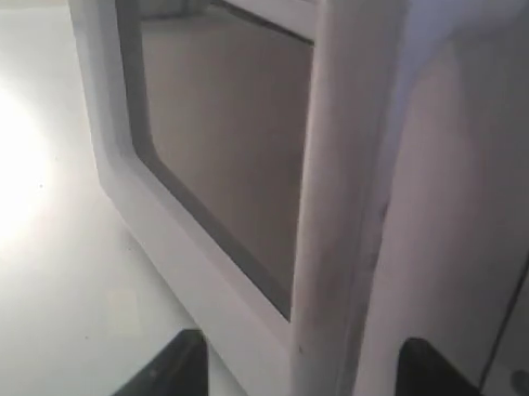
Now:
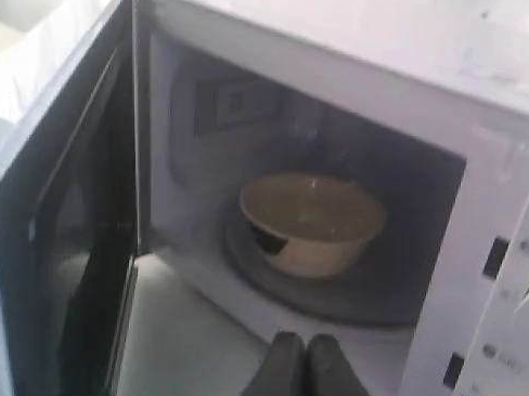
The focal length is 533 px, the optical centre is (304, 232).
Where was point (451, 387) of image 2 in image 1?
out of view
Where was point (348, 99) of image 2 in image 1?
out of view
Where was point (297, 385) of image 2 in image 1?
on the gripper
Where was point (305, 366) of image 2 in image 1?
on the gripper
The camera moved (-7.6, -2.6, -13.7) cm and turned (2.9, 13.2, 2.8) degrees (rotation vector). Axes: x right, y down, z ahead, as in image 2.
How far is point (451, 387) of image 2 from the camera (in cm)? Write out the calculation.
Match in image 1: out of view, so can't triangulate
Estimated depth ≈ 27.2 cm
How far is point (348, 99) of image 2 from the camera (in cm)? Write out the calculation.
Match in image 1: out of view, so can't triangulate
Estimated depth ≈ 26.7 cm
